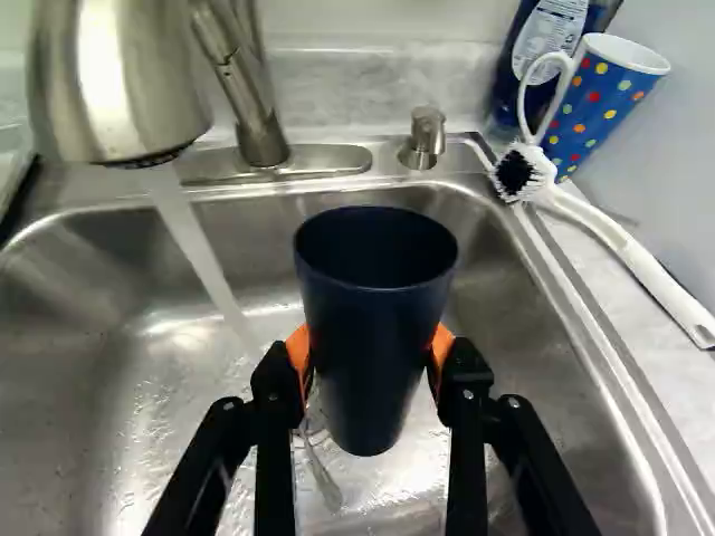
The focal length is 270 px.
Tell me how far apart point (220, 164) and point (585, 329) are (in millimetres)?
425

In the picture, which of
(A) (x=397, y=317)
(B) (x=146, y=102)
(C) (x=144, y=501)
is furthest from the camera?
(C) (x=144, y=501)

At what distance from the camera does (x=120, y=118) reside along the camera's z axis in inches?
2.91

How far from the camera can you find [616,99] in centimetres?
25.5

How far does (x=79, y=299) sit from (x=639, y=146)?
665mm

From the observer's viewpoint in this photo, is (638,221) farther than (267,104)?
Yes

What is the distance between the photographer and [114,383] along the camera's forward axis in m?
0.35

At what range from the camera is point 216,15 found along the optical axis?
0.15 m

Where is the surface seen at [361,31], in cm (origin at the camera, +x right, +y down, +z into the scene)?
(-0.9, -30.3, 31.9)

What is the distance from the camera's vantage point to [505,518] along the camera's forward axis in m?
0.30

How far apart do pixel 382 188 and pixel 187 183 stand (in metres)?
0.22

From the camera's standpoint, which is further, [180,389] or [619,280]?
[180,389]

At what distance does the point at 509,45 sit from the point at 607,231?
0.25 m

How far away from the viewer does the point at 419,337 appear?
5.02 inches

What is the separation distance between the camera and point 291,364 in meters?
0.14

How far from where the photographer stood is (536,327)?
28.4cm

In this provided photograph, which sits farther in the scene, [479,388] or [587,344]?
[587,344]

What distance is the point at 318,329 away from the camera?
13.0 cm

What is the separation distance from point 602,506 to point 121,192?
1.818 feet

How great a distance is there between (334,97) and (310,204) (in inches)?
6.01

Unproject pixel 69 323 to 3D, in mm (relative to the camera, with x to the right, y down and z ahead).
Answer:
(-339, 49, 292)

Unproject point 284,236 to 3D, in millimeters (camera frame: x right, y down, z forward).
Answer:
(-112, -58, 352)

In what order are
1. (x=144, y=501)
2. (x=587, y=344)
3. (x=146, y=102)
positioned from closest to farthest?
(x=146, y=102), (x=587, y=344), (x=144, y=501)
